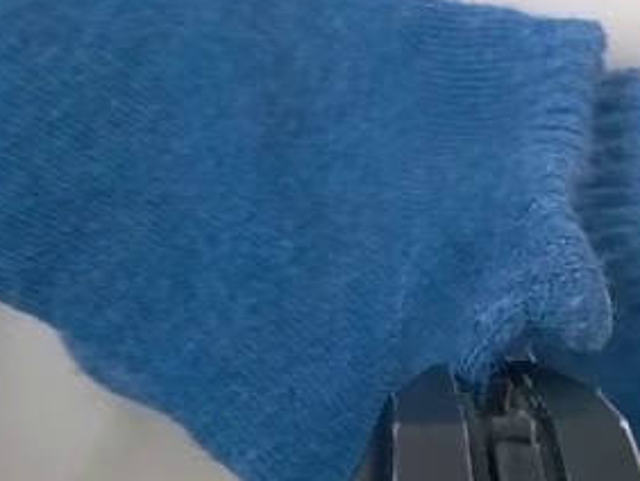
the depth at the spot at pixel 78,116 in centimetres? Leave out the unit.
12.9

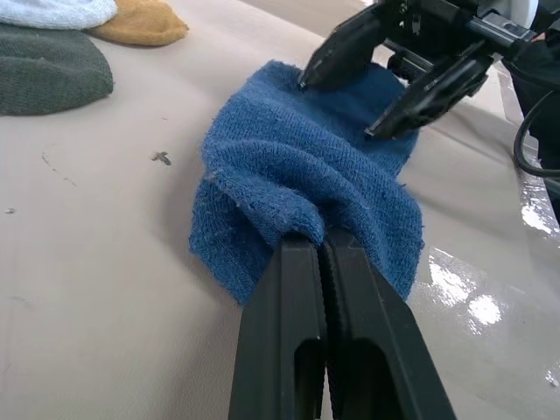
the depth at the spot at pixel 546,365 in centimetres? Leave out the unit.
11.3

